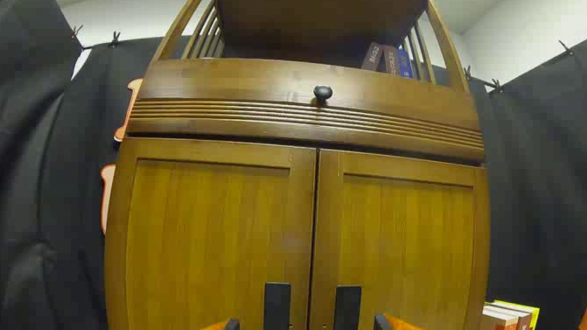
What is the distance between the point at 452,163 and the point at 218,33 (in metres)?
0.811

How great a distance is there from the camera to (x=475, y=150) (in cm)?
38.5

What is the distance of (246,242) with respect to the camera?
1.129ft

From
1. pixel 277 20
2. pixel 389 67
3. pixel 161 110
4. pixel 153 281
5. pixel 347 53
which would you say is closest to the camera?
pixel 153 281

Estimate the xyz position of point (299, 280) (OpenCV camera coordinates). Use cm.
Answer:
(0.7, 16.9, 33.3)

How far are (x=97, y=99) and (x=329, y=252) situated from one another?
114.2cm

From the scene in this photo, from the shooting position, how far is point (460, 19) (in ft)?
5.323

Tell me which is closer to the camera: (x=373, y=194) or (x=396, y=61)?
(x=373, y=194)

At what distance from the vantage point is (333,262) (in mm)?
342

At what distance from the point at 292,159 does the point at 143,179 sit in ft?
0.702

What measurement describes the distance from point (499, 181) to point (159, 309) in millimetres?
1288

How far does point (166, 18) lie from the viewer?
1135 mm

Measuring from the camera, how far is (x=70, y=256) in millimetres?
748

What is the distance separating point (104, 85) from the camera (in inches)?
37.65

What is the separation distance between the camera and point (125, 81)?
96.8 cm

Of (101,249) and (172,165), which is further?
(101,249)

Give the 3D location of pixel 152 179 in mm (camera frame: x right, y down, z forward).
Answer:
(-197, 19, 356)
